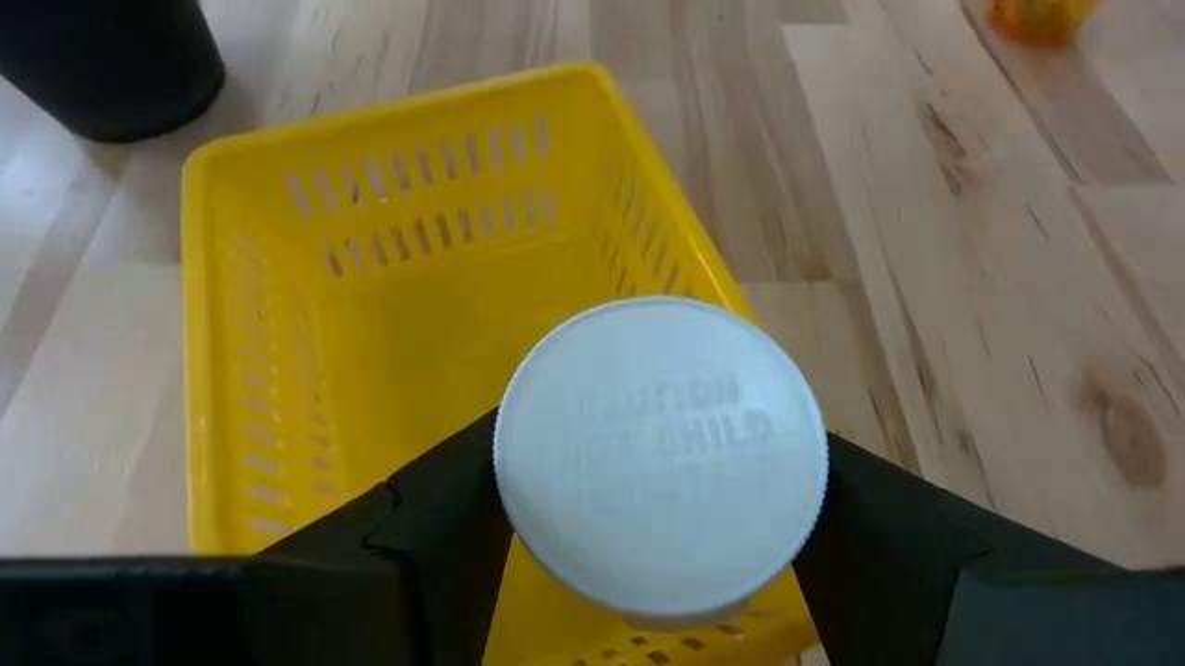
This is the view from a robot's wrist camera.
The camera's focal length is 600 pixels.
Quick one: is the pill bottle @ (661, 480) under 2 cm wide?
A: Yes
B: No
B
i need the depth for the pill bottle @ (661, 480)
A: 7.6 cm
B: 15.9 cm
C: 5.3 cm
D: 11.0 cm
A
